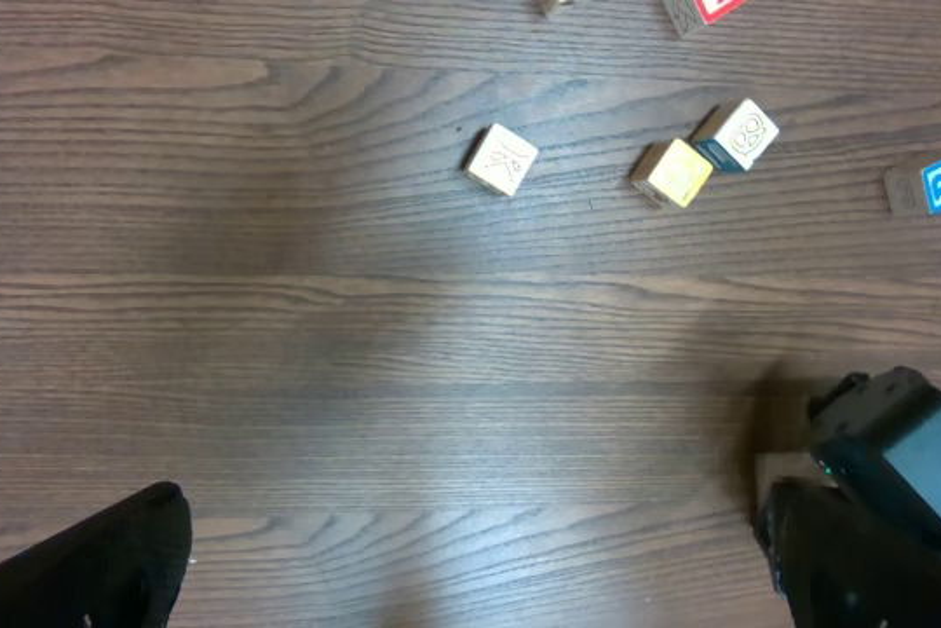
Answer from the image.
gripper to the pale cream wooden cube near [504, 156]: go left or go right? right
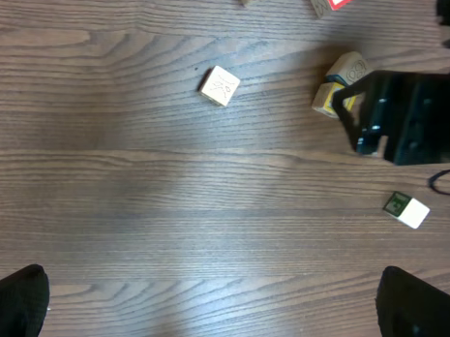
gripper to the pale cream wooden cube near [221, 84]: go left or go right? right
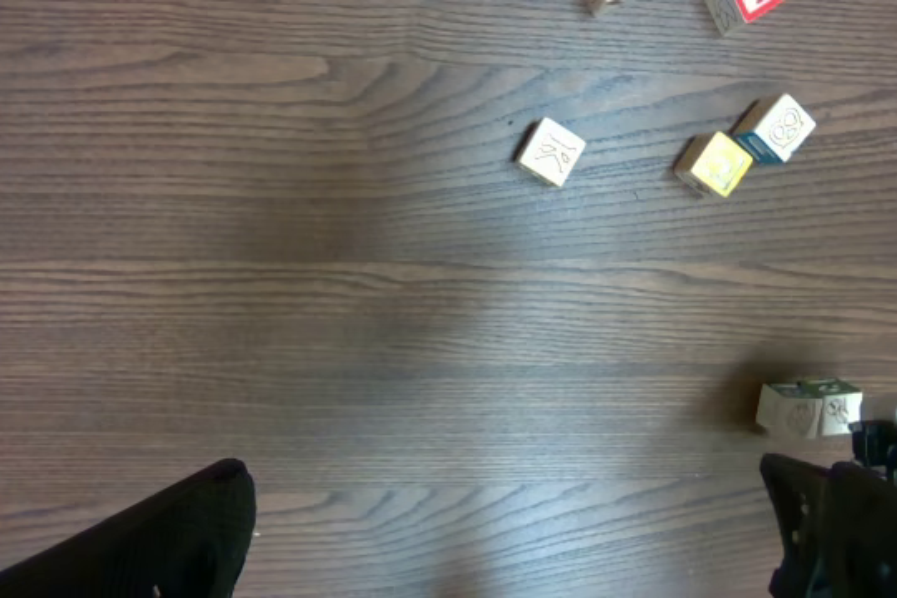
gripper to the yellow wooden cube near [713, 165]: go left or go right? right
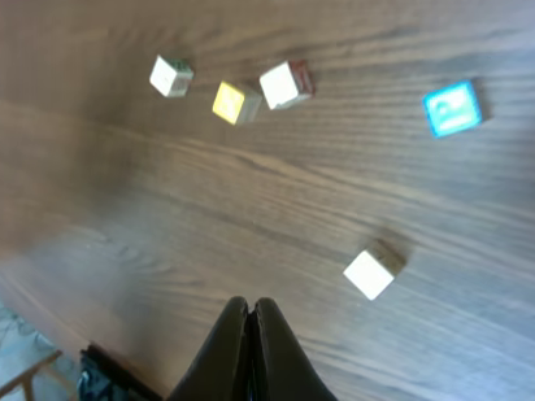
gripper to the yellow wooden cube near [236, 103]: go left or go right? left
